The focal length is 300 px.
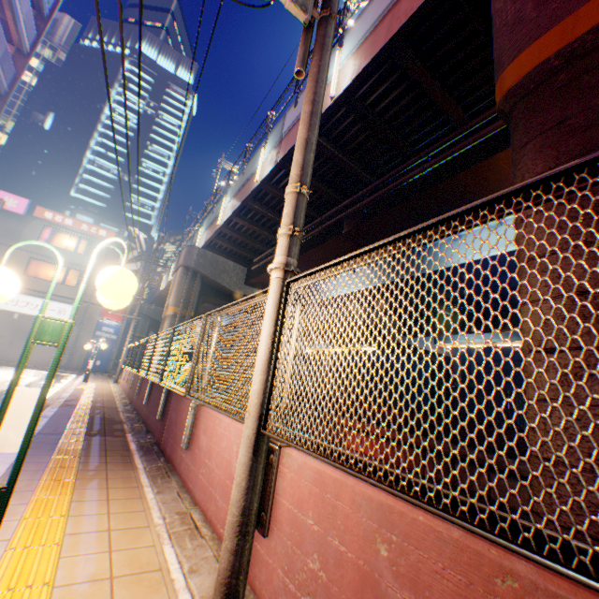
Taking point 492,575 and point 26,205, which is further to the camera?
point 26,205

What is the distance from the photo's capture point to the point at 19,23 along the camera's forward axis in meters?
16.1

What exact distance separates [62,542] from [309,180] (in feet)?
12.0

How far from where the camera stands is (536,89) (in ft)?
9.65

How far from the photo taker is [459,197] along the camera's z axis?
9461 mm

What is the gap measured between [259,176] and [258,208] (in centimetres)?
197

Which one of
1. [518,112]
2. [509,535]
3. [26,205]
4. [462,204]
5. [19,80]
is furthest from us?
[26,205]

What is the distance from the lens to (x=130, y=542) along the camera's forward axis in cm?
252

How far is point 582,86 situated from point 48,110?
71.9 m

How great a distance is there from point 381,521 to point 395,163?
447 inches

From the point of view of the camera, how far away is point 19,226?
24391mm

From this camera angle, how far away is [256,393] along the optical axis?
7.33ft

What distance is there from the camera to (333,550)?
1609mm

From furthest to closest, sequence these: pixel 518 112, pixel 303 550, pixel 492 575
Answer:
pixel 518 112, pixel 303 550, pixel 492 575

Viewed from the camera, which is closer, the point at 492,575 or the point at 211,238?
the point at 492,575

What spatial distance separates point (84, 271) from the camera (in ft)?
86.4

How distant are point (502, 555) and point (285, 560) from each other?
1.40 meters

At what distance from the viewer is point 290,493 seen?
2035mm

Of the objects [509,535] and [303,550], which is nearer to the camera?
[509,535]

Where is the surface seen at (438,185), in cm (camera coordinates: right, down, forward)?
(421, -344, 907)

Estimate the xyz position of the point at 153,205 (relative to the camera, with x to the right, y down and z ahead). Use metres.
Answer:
(-27.95, -17.95, 57.16)

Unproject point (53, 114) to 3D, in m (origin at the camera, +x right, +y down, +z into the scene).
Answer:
(-41.61, -31.30, 50.72)

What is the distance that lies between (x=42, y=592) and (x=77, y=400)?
379 inches
